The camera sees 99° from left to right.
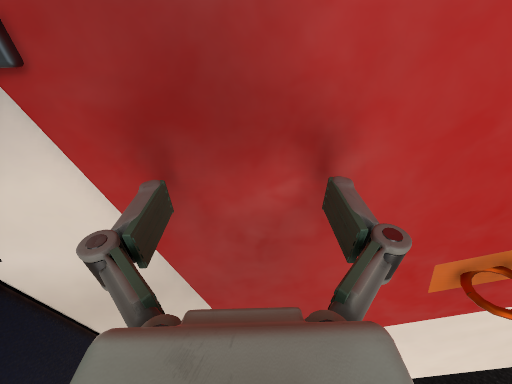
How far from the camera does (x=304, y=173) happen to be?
0.153 metres

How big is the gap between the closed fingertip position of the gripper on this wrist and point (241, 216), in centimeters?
4.4

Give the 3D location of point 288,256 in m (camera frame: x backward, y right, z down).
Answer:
(-0.208, 0.031, 0.062)

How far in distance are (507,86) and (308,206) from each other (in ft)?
0.432

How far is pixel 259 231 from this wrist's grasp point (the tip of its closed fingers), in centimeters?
6.0

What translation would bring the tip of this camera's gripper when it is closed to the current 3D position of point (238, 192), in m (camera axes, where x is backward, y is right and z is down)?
(-0.025, -0.008, -0.001)

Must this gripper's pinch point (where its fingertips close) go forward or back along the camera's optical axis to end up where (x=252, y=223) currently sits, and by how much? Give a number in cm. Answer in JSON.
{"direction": "forward", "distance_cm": 4.4}

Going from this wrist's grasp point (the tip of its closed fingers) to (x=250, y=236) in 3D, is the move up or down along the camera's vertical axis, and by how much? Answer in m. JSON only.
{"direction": "down", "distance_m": 0.038}

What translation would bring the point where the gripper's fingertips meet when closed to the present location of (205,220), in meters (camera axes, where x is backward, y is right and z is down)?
(-0.041, -0.036, 0.022)

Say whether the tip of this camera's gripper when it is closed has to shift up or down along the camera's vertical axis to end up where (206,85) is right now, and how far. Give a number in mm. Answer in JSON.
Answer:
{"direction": "up", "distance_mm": 59}

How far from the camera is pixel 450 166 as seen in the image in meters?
0.152

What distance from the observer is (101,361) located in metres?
0.046

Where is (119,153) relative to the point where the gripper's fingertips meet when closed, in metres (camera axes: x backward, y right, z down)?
(-0.004, -0.083, -0.026)

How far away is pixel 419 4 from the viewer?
0.100 m

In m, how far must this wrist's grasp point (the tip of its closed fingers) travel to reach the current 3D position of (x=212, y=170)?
0.032

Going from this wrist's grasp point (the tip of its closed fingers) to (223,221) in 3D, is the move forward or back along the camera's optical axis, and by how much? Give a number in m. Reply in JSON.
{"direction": "forward", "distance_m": 0.042}

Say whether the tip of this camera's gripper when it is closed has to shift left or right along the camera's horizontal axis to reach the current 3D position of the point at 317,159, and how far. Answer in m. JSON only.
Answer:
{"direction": "right", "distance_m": 0.047}

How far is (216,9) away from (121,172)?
11.3cm

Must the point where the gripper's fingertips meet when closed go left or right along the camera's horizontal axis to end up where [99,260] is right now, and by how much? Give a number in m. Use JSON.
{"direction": "left", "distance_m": 0.057}

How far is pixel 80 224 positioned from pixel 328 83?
0.221 metres
